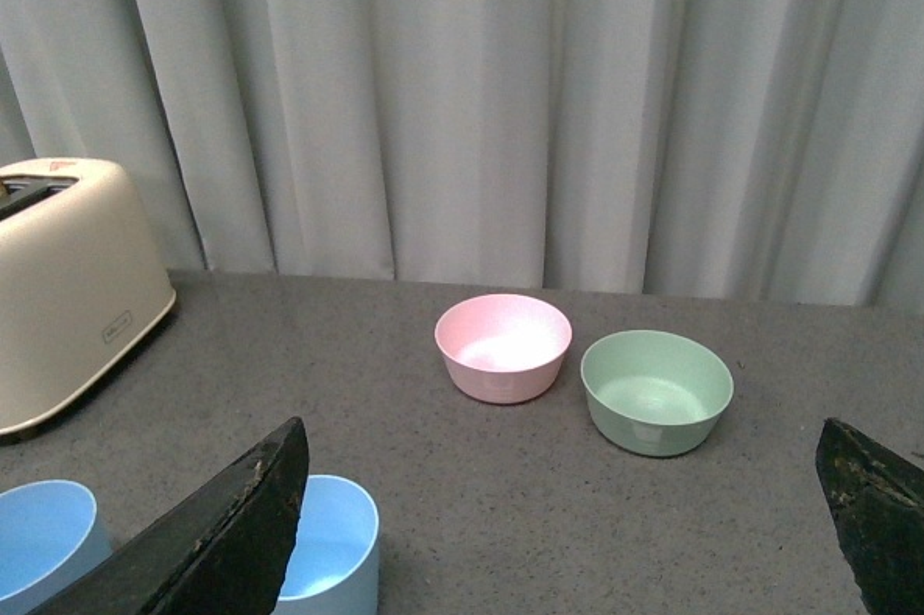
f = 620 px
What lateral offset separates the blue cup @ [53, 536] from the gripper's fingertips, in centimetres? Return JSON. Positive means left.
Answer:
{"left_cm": 26.7}
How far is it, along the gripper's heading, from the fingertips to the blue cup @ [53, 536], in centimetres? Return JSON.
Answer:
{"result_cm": 16.2}
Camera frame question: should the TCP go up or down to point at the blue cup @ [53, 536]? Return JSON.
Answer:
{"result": "down"}
